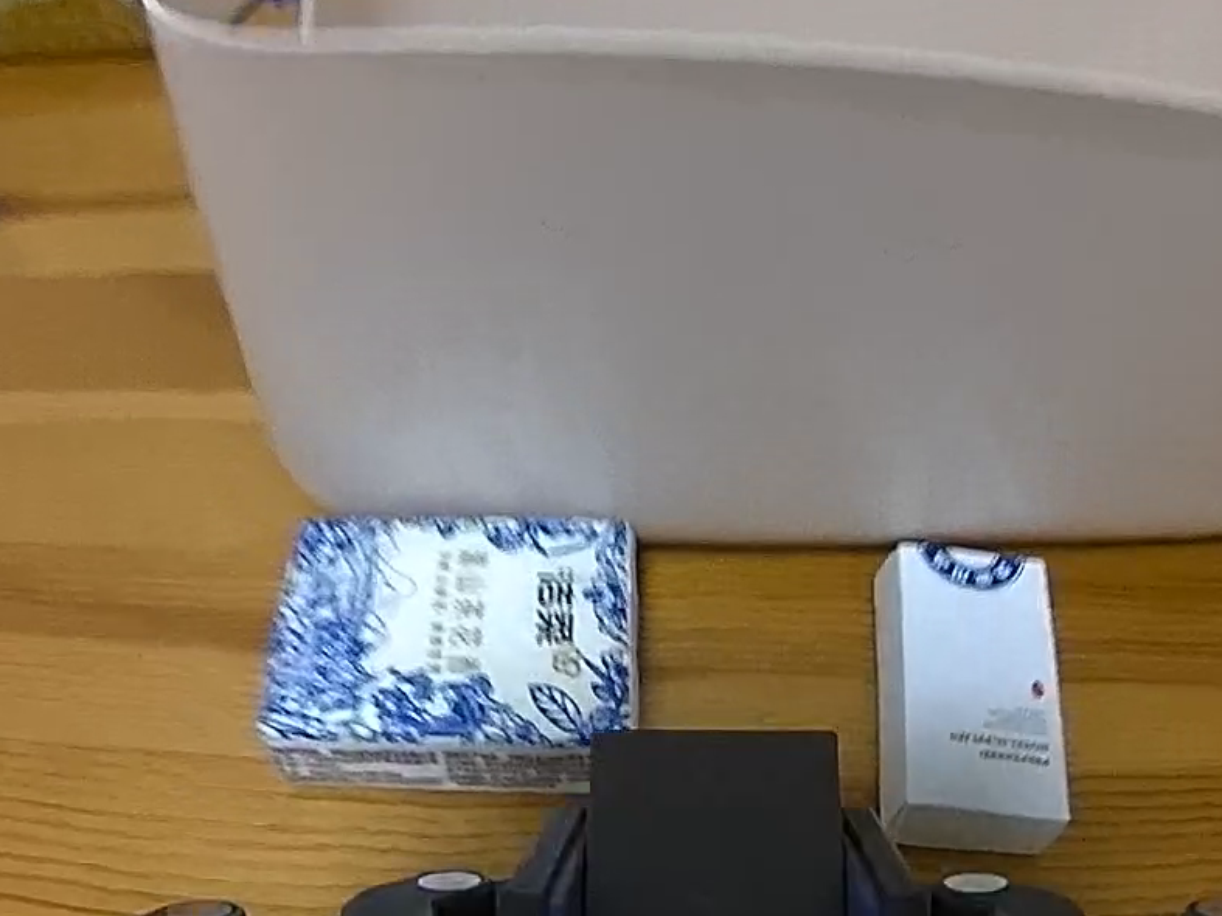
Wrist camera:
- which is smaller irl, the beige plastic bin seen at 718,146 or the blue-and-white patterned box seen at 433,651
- The blue-and-white patterned box.
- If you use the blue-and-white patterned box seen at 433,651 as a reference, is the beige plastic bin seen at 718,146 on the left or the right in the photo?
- Right.
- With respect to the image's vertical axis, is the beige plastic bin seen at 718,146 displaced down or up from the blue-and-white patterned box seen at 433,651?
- Up.
